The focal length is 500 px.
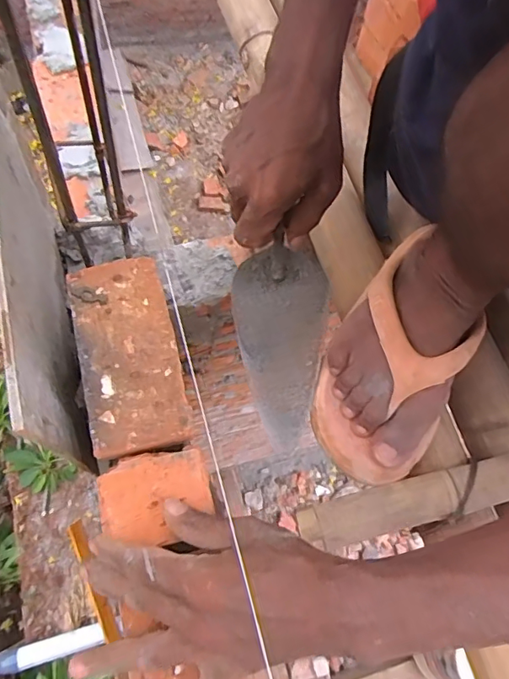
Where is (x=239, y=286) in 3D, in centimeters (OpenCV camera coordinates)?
(-1.3, -4.8, 45.1)

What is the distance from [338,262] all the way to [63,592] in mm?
2384

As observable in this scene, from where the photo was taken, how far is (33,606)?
91.14 inches

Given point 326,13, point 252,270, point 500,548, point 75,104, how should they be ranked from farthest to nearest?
point 75,104
point 252,270
point 326,13
point 500,548

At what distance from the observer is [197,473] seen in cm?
38.1

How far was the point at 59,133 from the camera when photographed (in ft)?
2.103

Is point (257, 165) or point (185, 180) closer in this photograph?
point (257, 165)

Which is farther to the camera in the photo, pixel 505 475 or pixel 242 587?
pixel 505 475

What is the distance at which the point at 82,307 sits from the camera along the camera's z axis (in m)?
0.404

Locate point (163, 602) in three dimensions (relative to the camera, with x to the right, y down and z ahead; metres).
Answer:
(-0.057, 0.162, 0.312)

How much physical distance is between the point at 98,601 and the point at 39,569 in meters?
0.359

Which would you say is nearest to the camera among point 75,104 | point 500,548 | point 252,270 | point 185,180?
point 500,548

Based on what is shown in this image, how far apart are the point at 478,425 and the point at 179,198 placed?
100.65 inches

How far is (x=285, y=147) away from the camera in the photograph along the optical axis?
353 millimetres

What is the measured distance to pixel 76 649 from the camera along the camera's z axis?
2148 millimetres

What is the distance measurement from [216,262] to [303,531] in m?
0.307

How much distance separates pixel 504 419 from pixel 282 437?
20.4 cm

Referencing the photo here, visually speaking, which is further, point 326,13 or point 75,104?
point 75,104

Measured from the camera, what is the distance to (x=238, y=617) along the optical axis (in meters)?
0.299

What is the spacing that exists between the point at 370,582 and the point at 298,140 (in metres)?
0.286

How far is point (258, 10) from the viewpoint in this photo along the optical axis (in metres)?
0.621

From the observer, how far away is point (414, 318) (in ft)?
1.364

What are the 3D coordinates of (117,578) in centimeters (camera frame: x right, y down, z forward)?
(-8.9, 15.6, 32.8)
